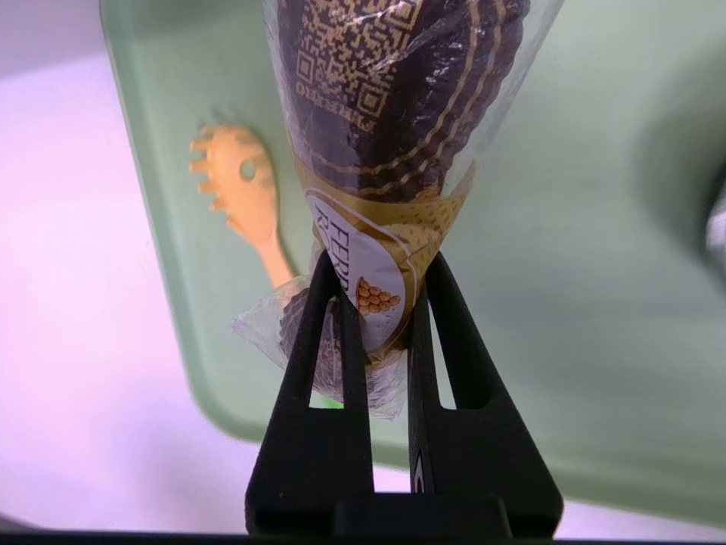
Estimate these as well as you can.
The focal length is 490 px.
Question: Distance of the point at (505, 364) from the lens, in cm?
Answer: 22.7 cm from the camera.

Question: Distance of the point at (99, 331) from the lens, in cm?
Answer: 32.6 cm from the camera.

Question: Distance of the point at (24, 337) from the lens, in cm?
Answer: 36.1 cm from the camera.

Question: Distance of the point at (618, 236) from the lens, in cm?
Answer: 19.4 cm from the camera.

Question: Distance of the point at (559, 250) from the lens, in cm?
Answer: 20.3 cm from the camera.

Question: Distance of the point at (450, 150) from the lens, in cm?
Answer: 7.0 cm from the camera.

